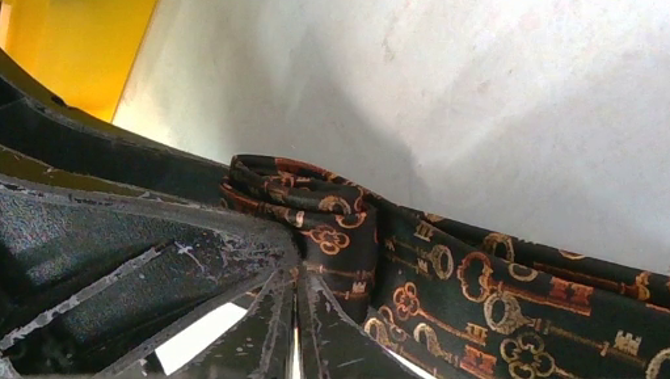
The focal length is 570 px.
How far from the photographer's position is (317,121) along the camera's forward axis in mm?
182

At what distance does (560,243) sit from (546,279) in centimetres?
1.2

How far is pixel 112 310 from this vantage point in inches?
5.77

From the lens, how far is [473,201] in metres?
0.148

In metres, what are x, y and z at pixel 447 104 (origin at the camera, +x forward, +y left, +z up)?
(0.149, -0.029, 0.022)

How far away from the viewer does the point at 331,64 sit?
6.89 inches

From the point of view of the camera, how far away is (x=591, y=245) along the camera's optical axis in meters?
0.129

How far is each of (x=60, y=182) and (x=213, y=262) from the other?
0.045 meters

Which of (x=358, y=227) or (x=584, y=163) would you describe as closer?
(x=584, y=163)

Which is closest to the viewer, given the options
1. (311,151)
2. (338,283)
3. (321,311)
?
(321,311)

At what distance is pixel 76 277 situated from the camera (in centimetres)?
14.1

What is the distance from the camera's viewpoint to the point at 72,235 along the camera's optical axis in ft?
0.453

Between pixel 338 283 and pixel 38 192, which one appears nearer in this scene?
pixel 38 192

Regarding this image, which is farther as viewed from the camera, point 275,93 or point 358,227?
point 275,93

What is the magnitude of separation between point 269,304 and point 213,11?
136mm

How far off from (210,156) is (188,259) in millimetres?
81

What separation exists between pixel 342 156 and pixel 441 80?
4.1cm

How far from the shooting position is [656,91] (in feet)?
0.386

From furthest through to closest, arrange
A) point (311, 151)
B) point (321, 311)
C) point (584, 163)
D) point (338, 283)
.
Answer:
1. point (311, 151)
2. point (338, 283)
3. point (584, 163)
4. point (321, 311)

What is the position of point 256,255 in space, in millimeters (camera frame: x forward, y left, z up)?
(153, 22, -18)

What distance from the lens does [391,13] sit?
15.8 centimetres

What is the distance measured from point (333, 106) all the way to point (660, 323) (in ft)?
0.341

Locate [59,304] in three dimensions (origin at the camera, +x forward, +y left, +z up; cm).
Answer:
(13.7, 7.0, -2.9)
